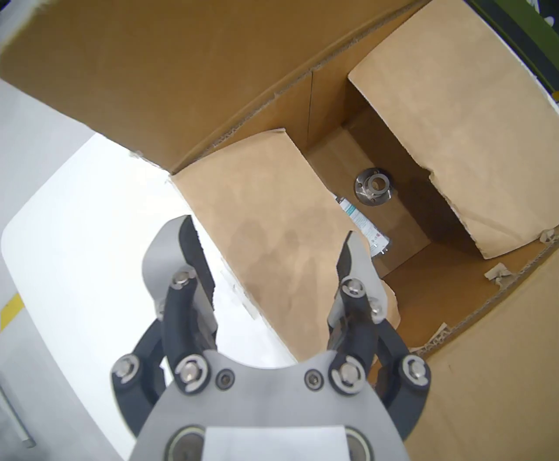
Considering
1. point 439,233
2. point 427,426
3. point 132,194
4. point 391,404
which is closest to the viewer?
point 391,404

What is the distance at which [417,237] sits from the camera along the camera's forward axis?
0.996ft

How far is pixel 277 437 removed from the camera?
0.157 ft

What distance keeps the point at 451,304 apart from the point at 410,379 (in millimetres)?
157

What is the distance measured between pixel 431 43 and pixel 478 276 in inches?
8.10

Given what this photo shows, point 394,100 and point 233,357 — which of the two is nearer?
point 394,100

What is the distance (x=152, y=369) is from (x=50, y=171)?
20.20 inches

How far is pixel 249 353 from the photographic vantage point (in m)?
0.33

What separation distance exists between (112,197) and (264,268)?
0.35 metres

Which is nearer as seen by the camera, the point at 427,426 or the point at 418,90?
the point at 427,426

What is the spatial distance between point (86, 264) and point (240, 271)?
0.36m

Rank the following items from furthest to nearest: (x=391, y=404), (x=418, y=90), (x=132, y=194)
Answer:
(x=132, y=194) > (x=418, y=90) > (x=391, y=404)

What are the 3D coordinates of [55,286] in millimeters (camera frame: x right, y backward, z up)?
(-400, -360, -100)

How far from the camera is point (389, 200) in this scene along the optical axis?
1.016 ft

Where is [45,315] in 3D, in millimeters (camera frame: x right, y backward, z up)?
(-427, -359, -157)

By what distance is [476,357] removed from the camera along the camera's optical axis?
14.0 cm

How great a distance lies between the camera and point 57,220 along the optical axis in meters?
0.36

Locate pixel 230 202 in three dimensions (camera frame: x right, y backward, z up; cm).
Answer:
(-3.3, -16.7, 2.4)

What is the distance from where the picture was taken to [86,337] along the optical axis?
351 mm

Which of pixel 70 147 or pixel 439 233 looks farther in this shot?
pixel 70 147

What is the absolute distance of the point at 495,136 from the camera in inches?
5.87

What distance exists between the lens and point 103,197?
1.171ft

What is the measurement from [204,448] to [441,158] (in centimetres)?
23.0
